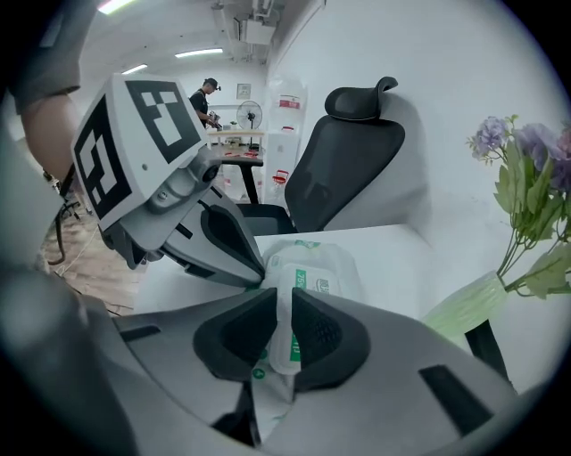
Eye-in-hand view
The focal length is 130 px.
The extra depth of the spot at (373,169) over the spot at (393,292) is 0.119 m.
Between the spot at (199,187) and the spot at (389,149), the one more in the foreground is the spot at (199,187).
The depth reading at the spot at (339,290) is 0.128 m.
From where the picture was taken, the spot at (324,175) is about 0.496 m away.
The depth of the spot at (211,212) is 0.120 m.
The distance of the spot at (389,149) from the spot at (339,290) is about 0.333 m.
